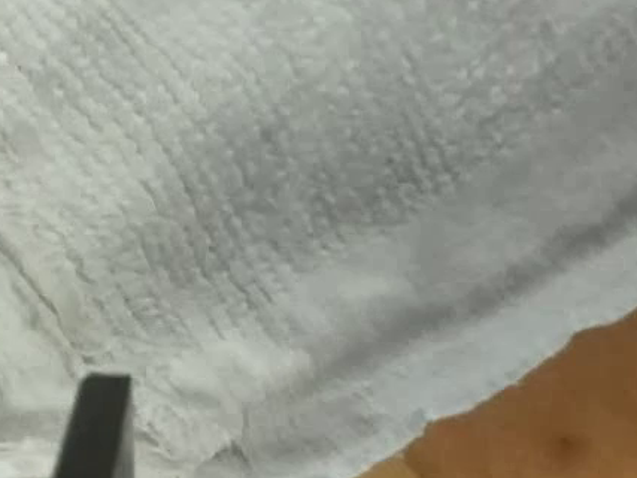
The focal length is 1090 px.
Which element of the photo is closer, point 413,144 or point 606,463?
point 413,144

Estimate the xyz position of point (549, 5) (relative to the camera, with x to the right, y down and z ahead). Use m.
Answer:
(0.051, -0.052, 0.249)

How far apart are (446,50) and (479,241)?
0.153ft

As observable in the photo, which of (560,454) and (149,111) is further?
(560,454)

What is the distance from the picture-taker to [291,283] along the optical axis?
27.0 centimetres

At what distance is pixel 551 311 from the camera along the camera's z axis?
10.69 inches

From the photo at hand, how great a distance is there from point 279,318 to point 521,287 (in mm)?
59

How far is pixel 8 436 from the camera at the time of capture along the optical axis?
285 millimetres

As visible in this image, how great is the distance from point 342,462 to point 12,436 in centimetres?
8.8

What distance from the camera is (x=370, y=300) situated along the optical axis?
0.272m

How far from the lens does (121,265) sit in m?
0.269

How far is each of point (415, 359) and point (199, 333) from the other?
55 millimetres

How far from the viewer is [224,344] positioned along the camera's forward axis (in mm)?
276

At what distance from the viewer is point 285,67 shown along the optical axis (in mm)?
253

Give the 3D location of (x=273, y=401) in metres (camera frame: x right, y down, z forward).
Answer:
(-0.012, 0.042, 0.279)

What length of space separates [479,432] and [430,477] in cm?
1.8

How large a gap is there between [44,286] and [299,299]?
0.064 meters

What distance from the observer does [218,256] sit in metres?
0.267

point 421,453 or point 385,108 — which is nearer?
point 385,108

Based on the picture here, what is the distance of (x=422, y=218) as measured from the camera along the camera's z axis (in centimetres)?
26.6

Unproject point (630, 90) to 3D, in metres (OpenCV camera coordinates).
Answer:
(0.069, -0.033, 0.253)
